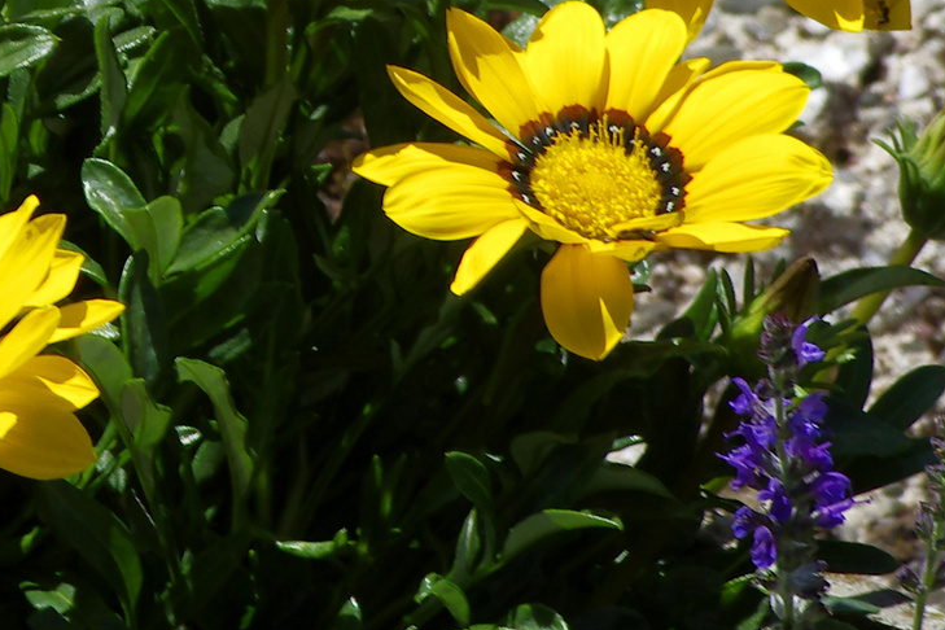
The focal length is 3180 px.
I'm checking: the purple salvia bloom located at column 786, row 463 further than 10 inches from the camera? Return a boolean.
true

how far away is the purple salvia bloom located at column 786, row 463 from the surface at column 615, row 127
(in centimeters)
6.5 centimeters

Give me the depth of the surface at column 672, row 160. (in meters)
0.550 meters from the camera.

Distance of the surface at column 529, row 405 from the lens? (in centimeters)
61.0 centimeters or so.

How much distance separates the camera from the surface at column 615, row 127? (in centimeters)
Estimated at 55.3 centimeters.

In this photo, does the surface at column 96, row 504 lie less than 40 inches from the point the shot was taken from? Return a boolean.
true

